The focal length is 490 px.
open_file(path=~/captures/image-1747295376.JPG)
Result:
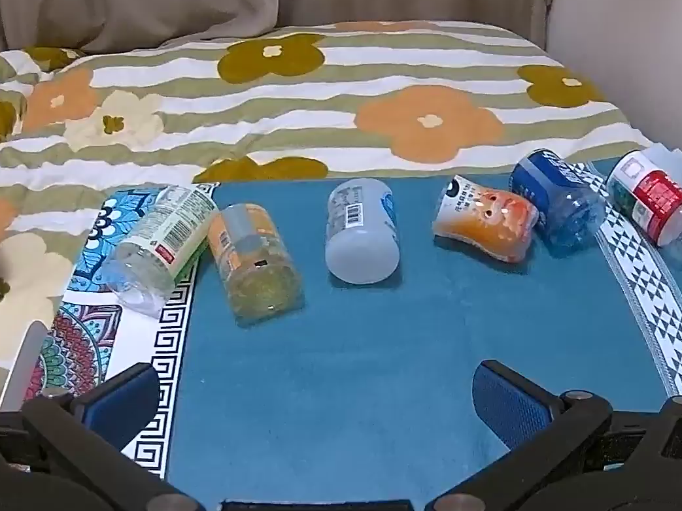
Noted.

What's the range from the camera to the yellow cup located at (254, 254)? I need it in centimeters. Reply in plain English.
The range from the camera to the yellow cup located at (254, 254) is 36.2 centimetres.

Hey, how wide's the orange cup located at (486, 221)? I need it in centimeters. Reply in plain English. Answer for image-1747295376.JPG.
The orange cup located at (486, 221) is roughly 5.4 centimetres across.

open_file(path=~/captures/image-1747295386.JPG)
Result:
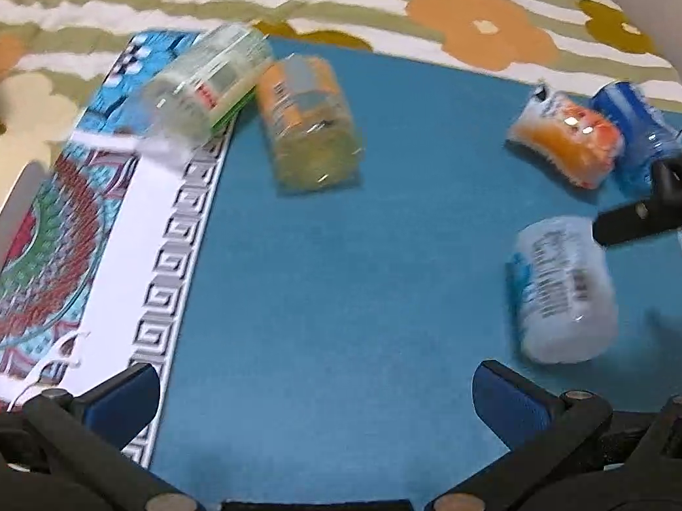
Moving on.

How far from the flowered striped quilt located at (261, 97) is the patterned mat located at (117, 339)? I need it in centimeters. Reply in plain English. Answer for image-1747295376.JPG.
The vector from the patterned mat located at (117, 339) to the flowered striped quilt located at (261, 97) has a length of 75.3 centimetres.

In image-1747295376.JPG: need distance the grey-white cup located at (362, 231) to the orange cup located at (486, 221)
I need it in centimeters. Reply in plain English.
The estimated distance from the orange cup located at (486, 221) to the grey-white cup located at (362, 231) is 10.8 centimetres.

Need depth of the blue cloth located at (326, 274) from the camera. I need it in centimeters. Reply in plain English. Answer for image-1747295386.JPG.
The camera depth at the blue cloth located at (326, 274) is 30.2 centimetres.

